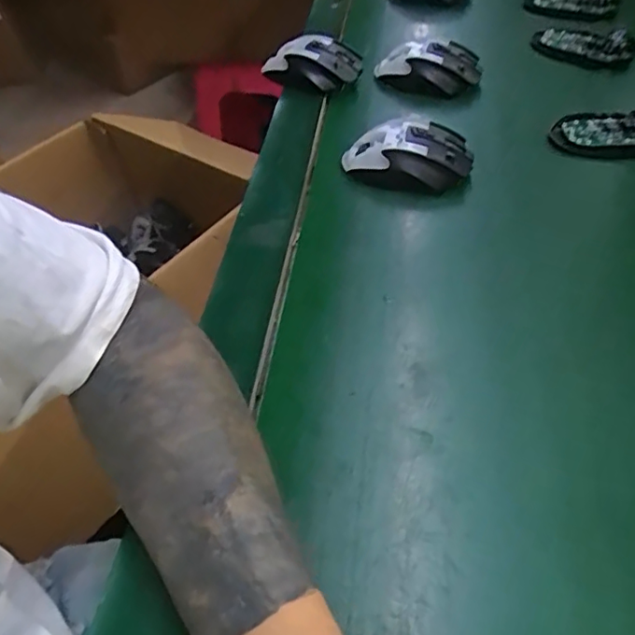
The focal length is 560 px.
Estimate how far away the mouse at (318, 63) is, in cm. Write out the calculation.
Endpoints: (266, 59), (358, 78)
Actual size ≈ 10.3 cm
Size in the image = sqrt((358 - 266)^2 + (78 - 59)^2) = 94 px
Depth = focal length * actual size / size in the image = 560 * 10.3 / 94 = 61.4 cm
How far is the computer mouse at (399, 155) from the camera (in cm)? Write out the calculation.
Endpoints: (344, 152), (472, 167)
Actual size ≈ 11.6 cm
Size in the image = sqrt((472 - 344)^2 + (167 - 152)^2) = 129 px
Depth = focal length * actual size / size in the image = 560 * 11.6 / 129 = 50.4 cm
